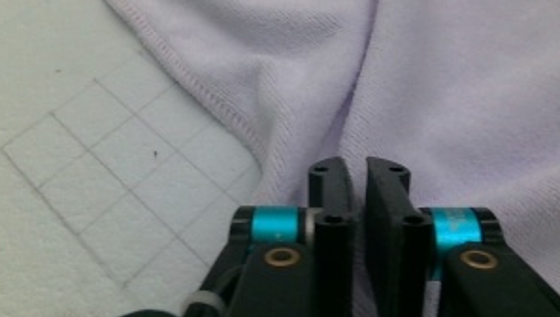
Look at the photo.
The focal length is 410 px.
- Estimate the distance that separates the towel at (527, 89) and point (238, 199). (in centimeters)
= 10
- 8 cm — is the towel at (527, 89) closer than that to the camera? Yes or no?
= No.
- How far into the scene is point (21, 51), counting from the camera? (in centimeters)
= 17
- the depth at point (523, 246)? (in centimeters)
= 10
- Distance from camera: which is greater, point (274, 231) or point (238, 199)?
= point (238, 199)
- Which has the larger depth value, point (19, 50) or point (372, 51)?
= point (19, 50)
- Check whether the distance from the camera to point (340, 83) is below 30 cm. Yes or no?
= Yes.
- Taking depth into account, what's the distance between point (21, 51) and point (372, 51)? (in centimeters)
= 14
